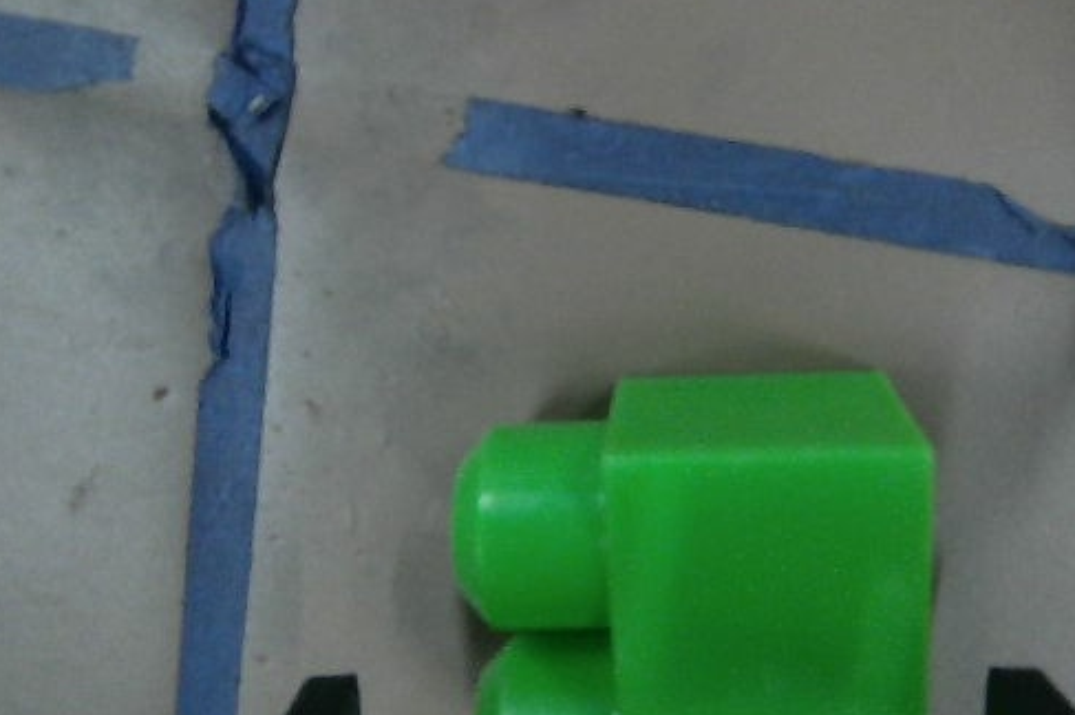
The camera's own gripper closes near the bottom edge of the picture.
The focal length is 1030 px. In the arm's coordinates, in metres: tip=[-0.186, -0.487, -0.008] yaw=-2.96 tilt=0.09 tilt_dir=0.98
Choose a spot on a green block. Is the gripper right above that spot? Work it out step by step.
Green block: at (707, 557)
Where the gripper would land: (667, 696)
Error right in the picture ~ 0.005 m
Error up in the picture ~ 0.038 m
Picture right, in the arm's axes = (cos(yaw), sin(yaw)) = (cos(-2.96), sin(-2.96)) = (-0.984, -0.181)
Picture up, in the arm's axes = (-sin(yaw), cos(yaw)) = (0.181, -0.984)
Move = error right * picture right + error up * picture up = 0.005 * (-0.984, -0.181) + 0.038 * (0.181, -0.984) = (0.002, -0.038) m
Goal = tip + move = (-0.186, -0.487) + (0.002, -0.038) = (-0.184, -0.525) m
Distance to move = sqrt(0.002**2 + (-0.038)**2) = 0.038 m
Lined up (within 0.02 m)? 0.038 >= 0.02, so no
